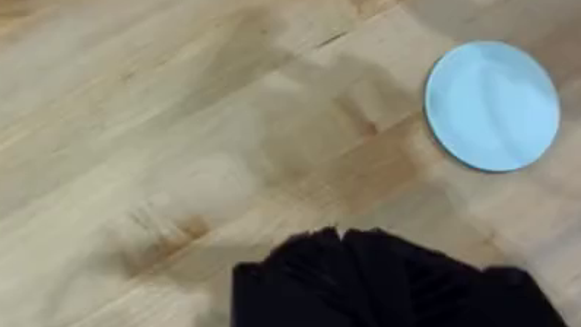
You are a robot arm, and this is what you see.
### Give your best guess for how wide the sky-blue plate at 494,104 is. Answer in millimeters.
117

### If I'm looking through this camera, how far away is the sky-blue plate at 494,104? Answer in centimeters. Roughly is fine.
45

